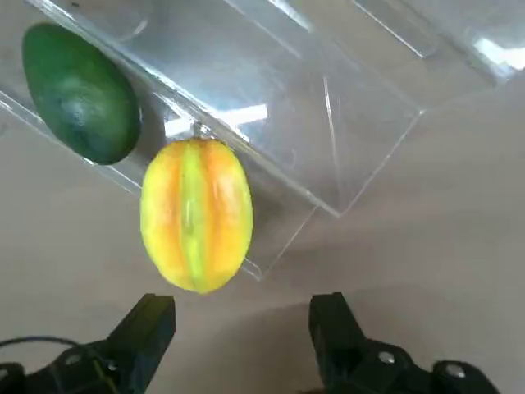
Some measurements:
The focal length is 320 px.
the green fruit near (84, 98) measured width: 6 centimeters
